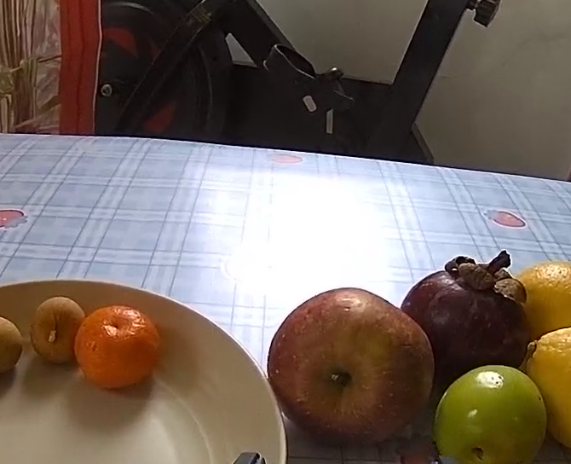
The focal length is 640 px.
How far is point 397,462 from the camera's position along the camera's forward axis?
0.246m

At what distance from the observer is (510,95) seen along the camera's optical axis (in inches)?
49.44

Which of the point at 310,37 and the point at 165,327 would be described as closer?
the point at 165,327

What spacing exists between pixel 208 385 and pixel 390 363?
7.9 centimetres

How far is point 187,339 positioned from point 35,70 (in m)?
0.918

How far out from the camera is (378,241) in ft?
1.331

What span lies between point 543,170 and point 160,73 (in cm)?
81.6

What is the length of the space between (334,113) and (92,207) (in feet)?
2.407

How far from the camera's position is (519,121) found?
1270 millimetres

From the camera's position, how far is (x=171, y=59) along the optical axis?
1.182m

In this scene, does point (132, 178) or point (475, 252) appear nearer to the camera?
point (475, 252)

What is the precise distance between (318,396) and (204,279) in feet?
0.449

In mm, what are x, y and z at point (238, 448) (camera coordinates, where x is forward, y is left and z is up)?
(230, 19, -81)

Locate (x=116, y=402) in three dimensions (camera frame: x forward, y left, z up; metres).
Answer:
(0.258, 0.073, -0.071)

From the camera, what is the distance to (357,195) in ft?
1.517

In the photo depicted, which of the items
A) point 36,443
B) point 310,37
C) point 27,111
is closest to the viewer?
point 36,443

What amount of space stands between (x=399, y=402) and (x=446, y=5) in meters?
0.876

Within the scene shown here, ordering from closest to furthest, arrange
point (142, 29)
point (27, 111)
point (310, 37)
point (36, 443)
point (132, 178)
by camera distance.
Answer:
point (36, 443) < point (132, 178) < point (27, 111) < point (142, 29) < point (310, 37)

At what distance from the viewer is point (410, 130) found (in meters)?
1.088

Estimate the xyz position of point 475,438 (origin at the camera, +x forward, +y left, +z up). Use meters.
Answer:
(0.222, -0.071, -0.077)

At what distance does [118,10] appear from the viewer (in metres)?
1.193

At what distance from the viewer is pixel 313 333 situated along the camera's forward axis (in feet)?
0.768

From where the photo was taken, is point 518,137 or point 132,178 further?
point 518,137
